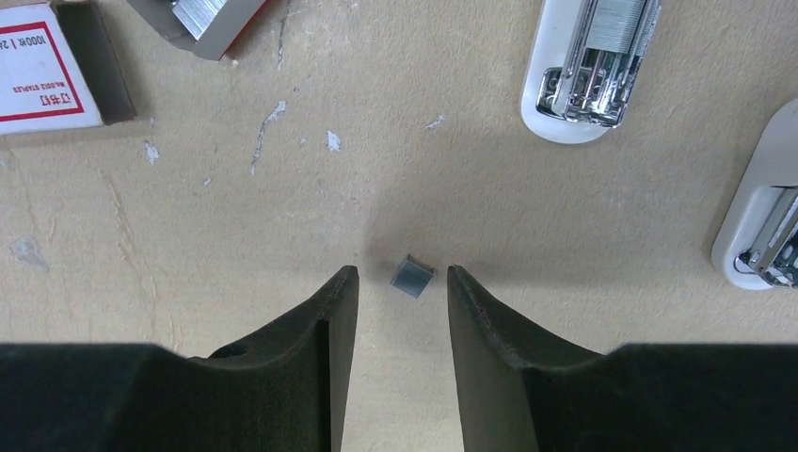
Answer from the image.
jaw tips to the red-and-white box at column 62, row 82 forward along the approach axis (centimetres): 3.6
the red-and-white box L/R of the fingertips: left
